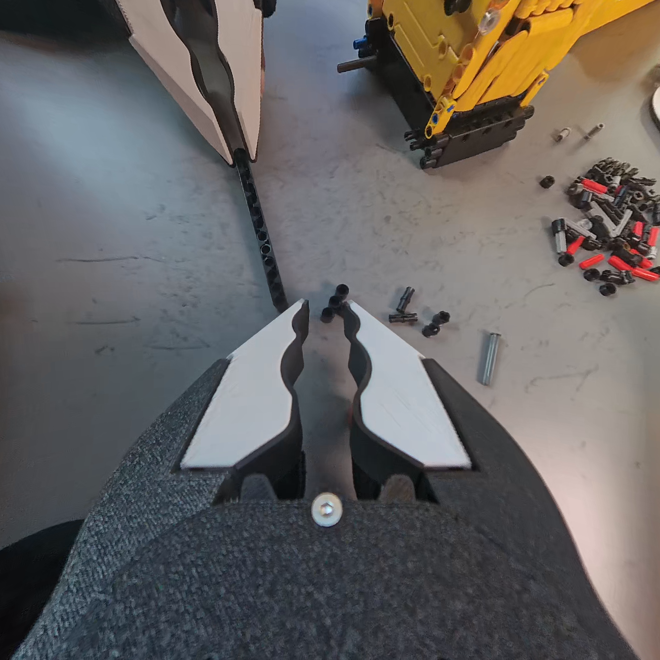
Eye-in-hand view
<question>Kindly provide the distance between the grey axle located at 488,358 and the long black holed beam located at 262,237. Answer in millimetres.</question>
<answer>Approximately 150 millimetres</answer>
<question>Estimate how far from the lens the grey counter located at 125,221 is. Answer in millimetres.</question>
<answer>Approximately 164 millimetres</answer>
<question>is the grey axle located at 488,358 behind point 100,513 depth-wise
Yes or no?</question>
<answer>Yes</answer>
